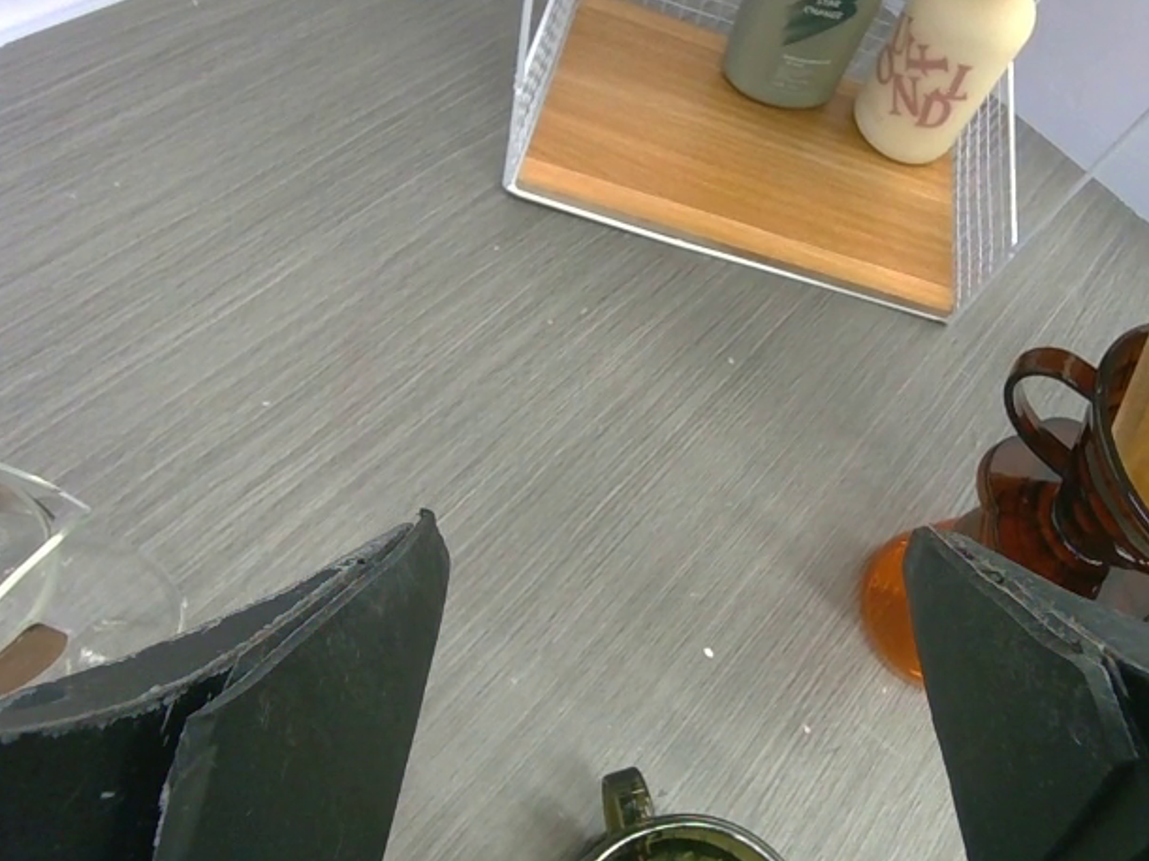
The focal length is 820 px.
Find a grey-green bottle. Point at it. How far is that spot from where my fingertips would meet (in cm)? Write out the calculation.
Where the fingertips would meet: pixel (678, 542), depth ≈ 14.9 cm
Grey-green bottle: pixel (798, 31), depth ≈ 51.5 cm
Forward = object depth - fingertip depth = 51.5 - 14.9 = 36.6 cm
Right of the fingertips ≈ 6.8 cm
Down from the fingertips ≈ -28.0 cm
Distance = √(forward² + right² + down²) = √(36.6² + 6.8² + (-28.0)²) = 46.6 cm
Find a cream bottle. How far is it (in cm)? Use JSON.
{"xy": [963, 27], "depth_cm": 49.0}
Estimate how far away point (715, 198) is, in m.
0.522
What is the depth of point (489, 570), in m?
0.399
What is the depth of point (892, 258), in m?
0.541
